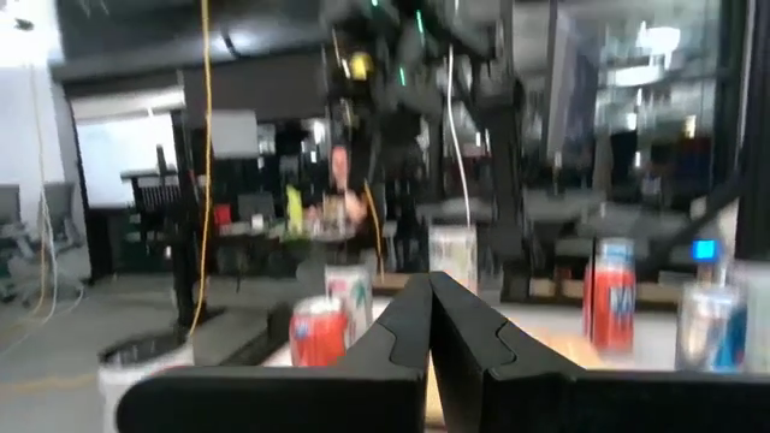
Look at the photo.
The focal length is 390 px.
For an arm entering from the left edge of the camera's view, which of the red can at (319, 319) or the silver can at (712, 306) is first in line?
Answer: The red can
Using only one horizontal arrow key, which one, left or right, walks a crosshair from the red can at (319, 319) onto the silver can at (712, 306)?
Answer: Right
